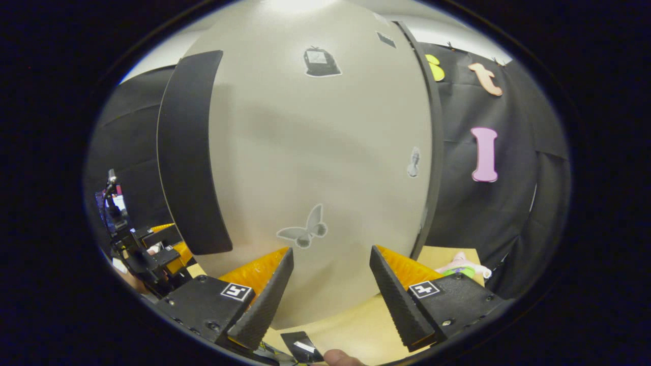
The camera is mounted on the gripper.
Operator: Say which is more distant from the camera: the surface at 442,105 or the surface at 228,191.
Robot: The surface at 442,105.
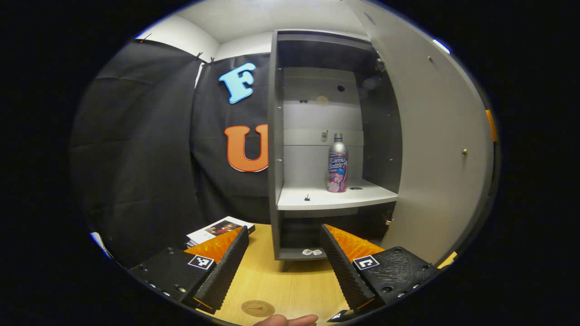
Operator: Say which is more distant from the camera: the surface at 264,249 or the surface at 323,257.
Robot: The surface at 264,249.
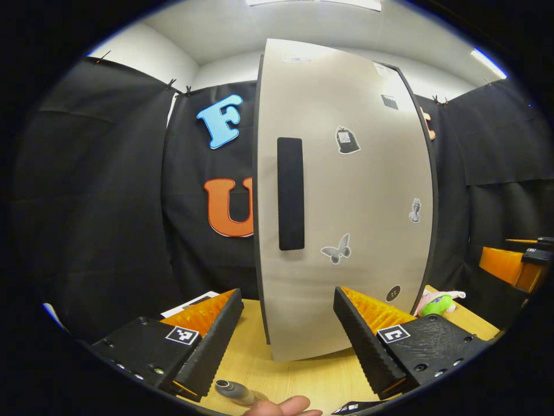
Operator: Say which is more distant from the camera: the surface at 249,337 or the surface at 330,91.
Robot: The surface at 249,337.
